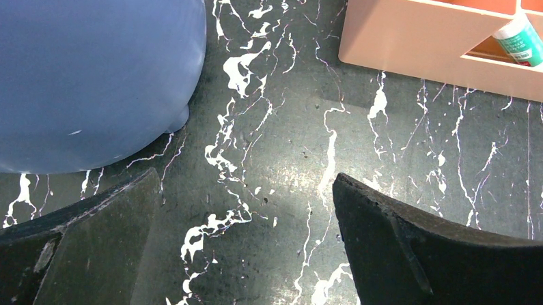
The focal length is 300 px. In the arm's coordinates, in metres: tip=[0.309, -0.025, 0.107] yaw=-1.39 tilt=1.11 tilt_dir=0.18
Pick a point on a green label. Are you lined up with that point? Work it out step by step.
Green label: pixel (522, 46)
Where the gripper would land, going straight down: (247, 194)
Error right in the picture: about 0.193 m
Error up in the picture: about 0.099 m
Picture right, in the arm's axes = (cos(yaw), sin(yaw)) = (cos(-1.39), sin(-1.39)) = (0.180, -0.984)
Picture up, in the arm's axes = (-sin(yaw), cos(yaw)) = (0.984, 0.180)
Move = error right * picture right + error up * picture up = 0.193 * (0.180, -0.984) + 0.099 * (0.984, 0.180) = (0.132, -0.172) m
Target = tip + move = (0.309, -0.025) + (0.132, -0.172) = (0.441, -0.197) m
Distance to move = sqrt(0.132^2 + (-0.172)^2) = 0.217 m
Lined up (within 0.02 m)? 0.217 >= 0.02, so no
